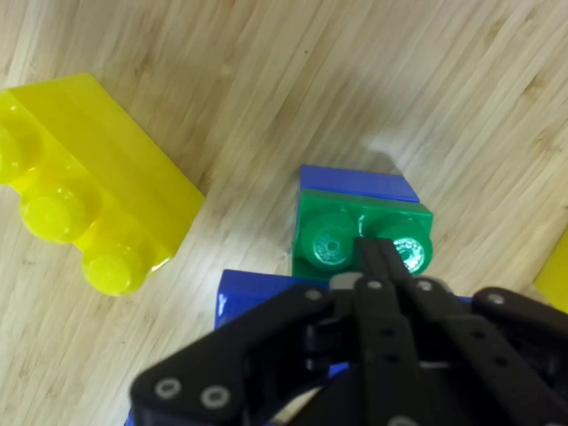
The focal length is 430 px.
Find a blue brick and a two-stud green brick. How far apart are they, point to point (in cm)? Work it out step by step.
Blue brick: pixel (355, 182), depth ≈ 23.6 cm
Two-stud green brick: pixel (339, 218), depth ≈ 19.8 cm
Difference across the image ≈ 2.3 cm
Depth difference = 23.6 - 19.8 = 3.8 cm
Straight-line distance = √(difference across the image² + depth difference²) = √(2.3² + 3.8²) = 4.4 cm
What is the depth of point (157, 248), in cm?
19.3
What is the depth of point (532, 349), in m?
0.113
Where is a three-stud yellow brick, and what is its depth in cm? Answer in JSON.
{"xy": [52, 142], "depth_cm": 17.5}
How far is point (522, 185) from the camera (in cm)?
26.5
